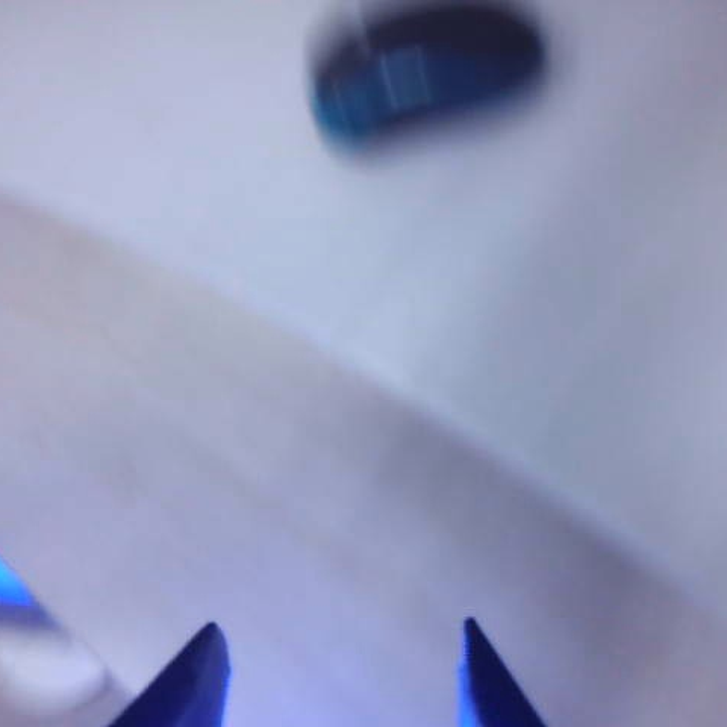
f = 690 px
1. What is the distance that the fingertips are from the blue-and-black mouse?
Approx. 21.4 cm.
